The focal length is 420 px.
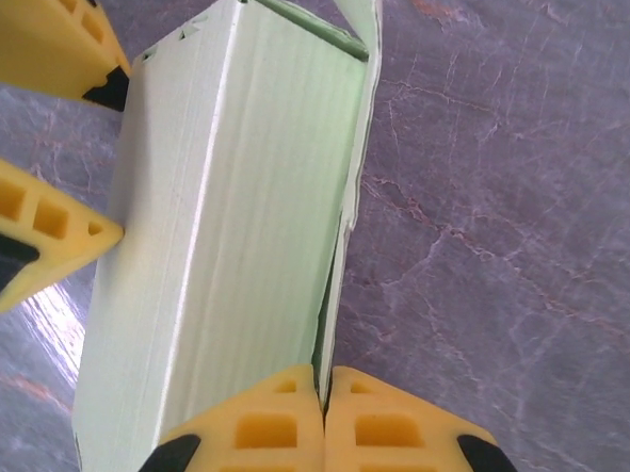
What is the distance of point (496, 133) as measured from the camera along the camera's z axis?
8.13 inches

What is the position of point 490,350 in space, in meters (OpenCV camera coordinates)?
(0.084, 0.054, 0.196)

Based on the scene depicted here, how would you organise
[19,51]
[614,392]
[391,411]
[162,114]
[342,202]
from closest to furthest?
[391,411] < [342,202] < [162,114] < [19,51] < [614,392]

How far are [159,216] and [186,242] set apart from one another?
23 mm

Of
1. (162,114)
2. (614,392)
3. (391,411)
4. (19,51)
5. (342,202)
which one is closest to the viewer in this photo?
(391,411)

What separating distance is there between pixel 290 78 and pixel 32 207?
7.5 centimetres

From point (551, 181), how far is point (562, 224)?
0.072ft

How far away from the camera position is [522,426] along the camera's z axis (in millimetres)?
192

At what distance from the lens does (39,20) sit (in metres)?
0.143

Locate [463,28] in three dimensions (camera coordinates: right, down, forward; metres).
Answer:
(0.077, -0.109, 0.213)

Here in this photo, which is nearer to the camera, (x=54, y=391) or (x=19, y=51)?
(x=19, y=51)

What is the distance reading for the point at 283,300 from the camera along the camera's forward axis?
0.317 feet

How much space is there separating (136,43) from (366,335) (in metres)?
0.190

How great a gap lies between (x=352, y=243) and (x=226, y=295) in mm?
118

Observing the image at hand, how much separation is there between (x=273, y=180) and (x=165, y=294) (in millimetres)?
36

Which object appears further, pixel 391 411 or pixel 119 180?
pixel 119 180

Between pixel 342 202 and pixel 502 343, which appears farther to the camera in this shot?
pixel 502 343

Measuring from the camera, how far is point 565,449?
19.0cm

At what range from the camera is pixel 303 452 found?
0.060m

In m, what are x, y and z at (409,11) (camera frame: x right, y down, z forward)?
(0.050, -0.118, 0.215)

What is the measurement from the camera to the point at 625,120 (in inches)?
8.07

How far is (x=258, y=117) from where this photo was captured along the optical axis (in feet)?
0.295

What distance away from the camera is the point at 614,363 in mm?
193
